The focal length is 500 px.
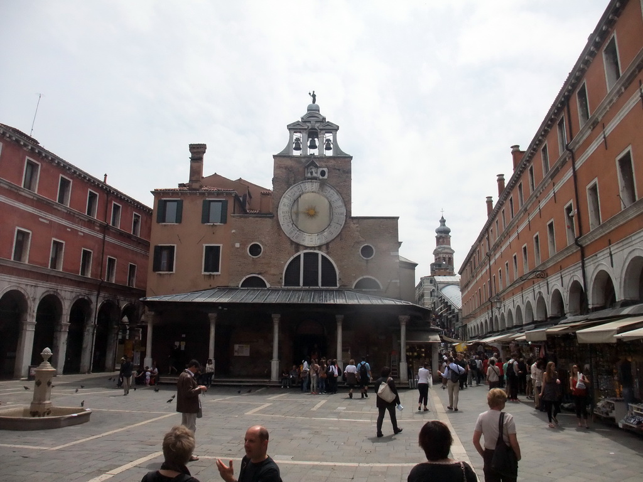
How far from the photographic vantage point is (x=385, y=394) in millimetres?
10953

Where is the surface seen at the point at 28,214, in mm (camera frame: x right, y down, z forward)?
(-14967, -1331, 25797)

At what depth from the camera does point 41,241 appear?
2670cm

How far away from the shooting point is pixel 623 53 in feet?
44.0

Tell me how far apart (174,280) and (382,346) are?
12.1 m

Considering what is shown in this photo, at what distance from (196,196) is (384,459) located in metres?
23.4

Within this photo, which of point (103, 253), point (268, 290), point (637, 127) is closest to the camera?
point (637, 127)

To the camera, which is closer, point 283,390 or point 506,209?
point 283,390

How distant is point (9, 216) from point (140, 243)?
1229 cm

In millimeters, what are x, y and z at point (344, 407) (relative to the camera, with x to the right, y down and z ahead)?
(750, 5438, 16531)

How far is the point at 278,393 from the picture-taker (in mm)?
20516

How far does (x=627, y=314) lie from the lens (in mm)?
12703

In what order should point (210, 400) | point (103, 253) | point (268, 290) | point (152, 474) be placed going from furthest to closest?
point (103, 253), point (268, 290), point (210, 400), point (152, 474)

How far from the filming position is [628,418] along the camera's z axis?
11195 millimetres

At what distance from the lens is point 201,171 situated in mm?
30984

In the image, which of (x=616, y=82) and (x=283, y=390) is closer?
(x=616, y=82)

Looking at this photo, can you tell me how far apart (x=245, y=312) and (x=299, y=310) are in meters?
3.78

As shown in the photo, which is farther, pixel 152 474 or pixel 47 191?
pixel 47 191

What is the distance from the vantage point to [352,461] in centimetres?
854

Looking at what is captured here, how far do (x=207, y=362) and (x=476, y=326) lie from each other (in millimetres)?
31924

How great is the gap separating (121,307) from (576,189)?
2839 centimetres

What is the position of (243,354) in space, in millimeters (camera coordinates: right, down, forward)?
(-4075, 5989, 26531)

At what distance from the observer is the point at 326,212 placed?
29156 millimetres
